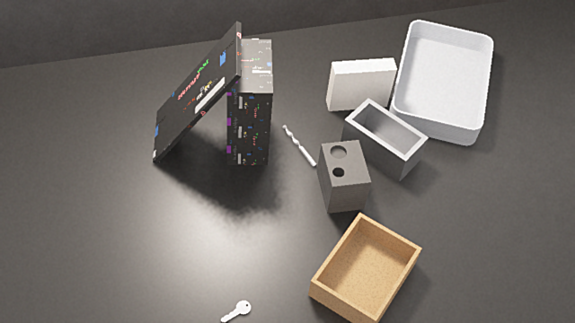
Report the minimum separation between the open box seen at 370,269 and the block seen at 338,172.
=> ~3 centimetres
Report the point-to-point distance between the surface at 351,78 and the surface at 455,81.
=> ~22 centimetres
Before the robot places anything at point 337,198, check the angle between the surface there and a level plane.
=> ~90 deg
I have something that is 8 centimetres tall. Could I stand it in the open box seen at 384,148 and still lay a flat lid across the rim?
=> No
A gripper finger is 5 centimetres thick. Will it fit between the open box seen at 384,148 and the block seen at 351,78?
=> No
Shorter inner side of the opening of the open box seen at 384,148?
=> ~5 centimetres
